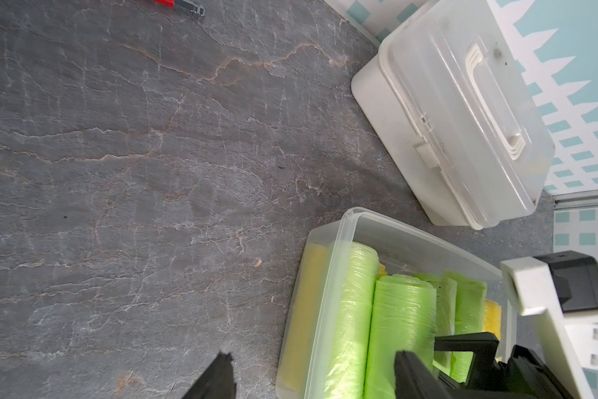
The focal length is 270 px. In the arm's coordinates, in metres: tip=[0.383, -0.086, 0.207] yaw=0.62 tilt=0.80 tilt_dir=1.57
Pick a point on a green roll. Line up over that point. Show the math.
Green roll: at (344, 387)
Going straight down, the gripper lands at: (205, 303)
Offset right in the picture ≈ 0.087 m
Offset up in the picture ≈ -0.055 m
Picture right, in the arm's axes = (cos(yaw), sin(yaw)) = (cos(0.62), sin(0.62)) = (0.814, 0.581)
Picture up, in the arm's axes = (-sin(yaw), cos(yaw)) = (-0.581, 0.814)
Move = offset right × picture right + offset up × picture up = 0.087 × (0.814, 0.581) + (-0.055) × (-0.581, 0.814) = (0.103, 0.006) m
New position = tip + move = (0.383, -0.086) + (0.103, 0.006) = (0.486, -0.080) m
Distance to move = √(0.103² + 0.006²) = 0.103 m
Lined up before the move (within 0.02 m)? 0.103 ≥ 0.02, so no
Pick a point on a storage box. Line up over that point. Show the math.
Storage box: at (439, 91)
Going straight down, the gripper lands at: (205, 303)
Offset right in the picture ≈ 0.209 m
Offset up in the picture ≈ 0.206 m
Picture right, in the arm's axes = (cos(yaw), sin(yaw)) = (cos(0.62), sin(0.62)) = (0.814, 0.581)
Picture up, in the arm's axes = (-sin(yaw), cos(yaw)) = (-0.581, 0.814)
Move = offset right × picture right + offset up × picture up = 0.209 × (0.814, 0.581) + 0.206 × (-0.581, 0.814) = (0.050, 0.289) m
New position = tip + move = (0.383, -0.086) + (0.050, 0.289) = (0.433, 0.203) m
Distance to move = √(0.050² + 0.289²) = 0.293 m
Lined up before the move (within 0.02 m)? 0.293 ≥ 0.02, so no
